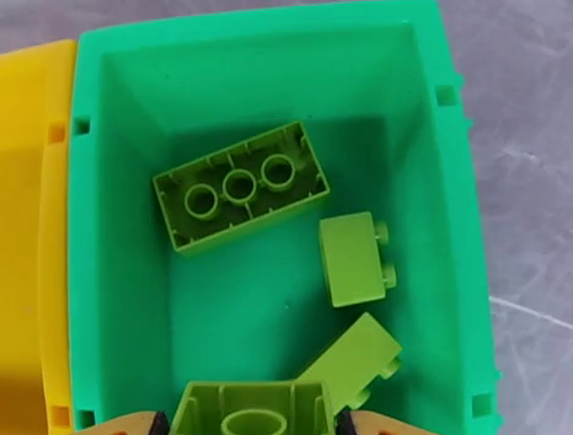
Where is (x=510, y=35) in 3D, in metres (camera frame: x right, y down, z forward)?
(0.113, -0.087, 0.227)

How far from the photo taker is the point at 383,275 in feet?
0.59

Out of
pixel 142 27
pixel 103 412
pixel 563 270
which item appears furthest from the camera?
pixel 563 270

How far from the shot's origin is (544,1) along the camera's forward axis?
229mm

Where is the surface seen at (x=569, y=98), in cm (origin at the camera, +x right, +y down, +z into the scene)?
(14.0, -5.4, 22.0)

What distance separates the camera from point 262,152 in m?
0.20

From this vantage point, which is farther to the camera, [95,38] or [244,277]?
[244,277]

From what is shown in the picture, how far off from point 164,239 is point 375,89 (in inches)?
4.11

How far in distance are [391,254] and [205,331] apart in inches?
3.27

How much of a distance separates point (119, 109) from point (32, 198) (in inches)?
3.67

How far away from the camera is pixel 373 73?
178 mm

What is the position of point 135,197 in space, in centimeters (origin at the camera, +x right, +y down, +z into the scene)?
(-5.3, -0.7, 17.9)

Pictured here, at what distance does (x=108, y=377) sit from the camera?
0.457 feet

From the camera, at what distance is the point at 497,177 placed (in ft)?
0.71

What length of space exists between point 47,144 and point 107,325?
60 mm

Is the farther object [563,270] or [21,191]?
[21,191]

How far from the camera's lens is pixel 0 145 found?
0.22 m

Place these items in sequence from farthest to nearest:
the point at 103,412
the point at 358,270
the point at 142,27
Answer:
the point at 358,270 > the point at 142,27 > the point at 103,412

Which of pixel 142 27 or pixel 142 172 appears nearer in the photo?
pixel 142 27

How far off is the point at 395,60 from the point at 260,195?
7.2cm

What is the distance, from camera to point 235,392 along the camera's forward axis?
0.10 m

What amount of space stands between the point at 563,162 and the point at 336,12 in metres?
0.14

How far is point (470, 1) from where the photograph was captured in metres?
0.23
